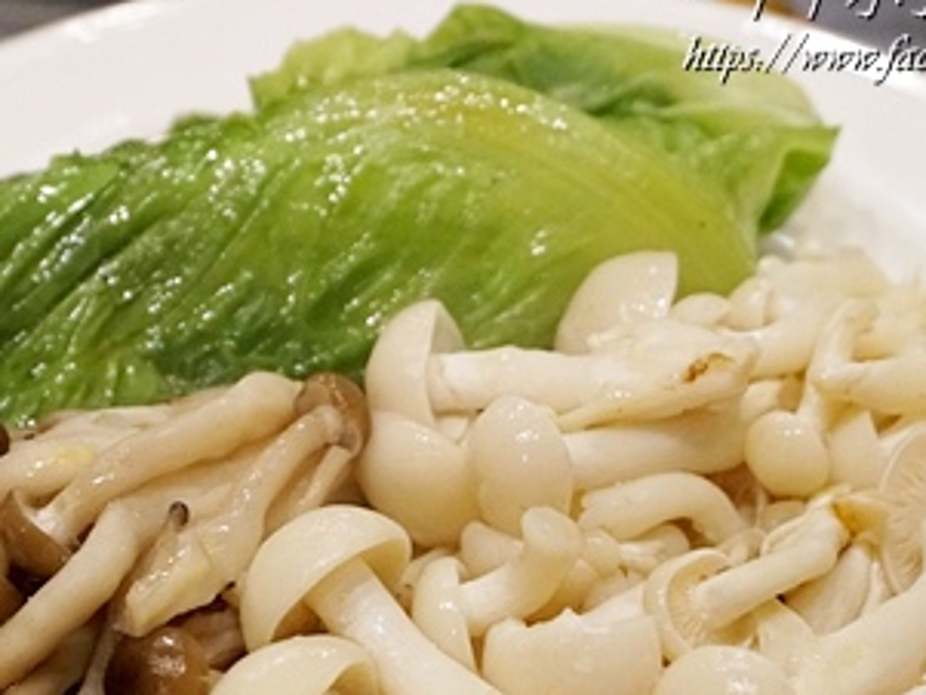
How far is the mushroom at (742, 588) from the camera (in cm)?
28.1
